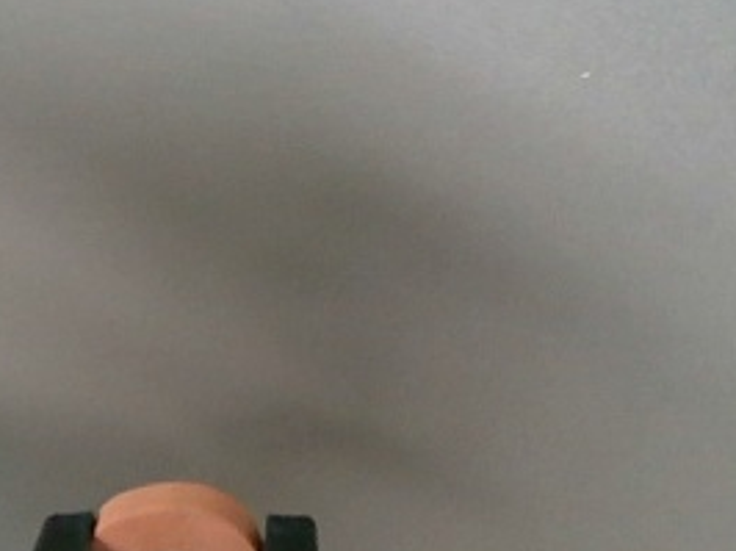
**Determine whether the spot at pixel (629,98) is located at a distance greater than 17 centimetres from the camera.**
yep

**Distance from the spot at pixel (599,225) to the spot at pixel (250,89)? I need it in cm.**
8.3 centimetres

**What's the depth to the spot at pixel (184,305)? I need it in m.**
0.247 metres

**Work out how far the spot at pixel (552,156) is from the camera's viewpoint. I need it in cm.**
24.0 centimetres

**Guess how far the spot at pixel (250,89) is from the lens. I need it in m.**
0.233 metres

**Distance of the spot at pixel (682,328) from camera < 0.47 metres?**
yep

